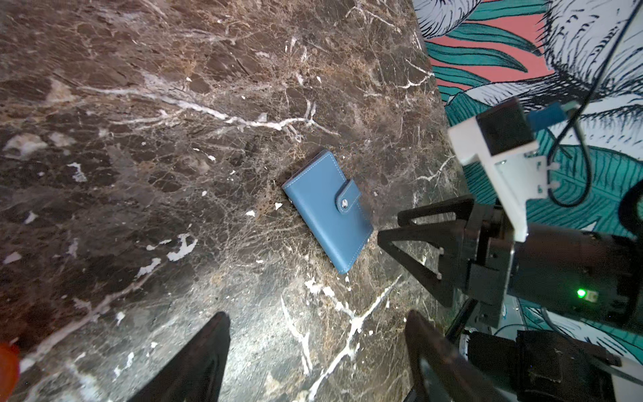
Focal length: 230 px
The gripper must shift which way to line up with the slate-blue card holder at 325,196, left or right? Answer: Right.
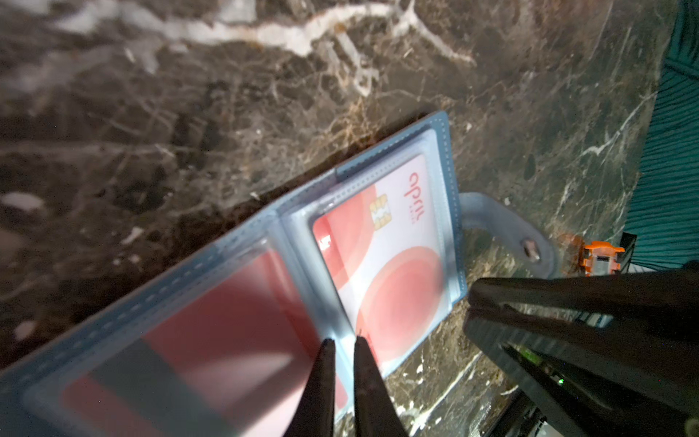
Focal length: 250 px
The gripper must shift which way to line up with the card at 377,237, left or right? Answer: Right.
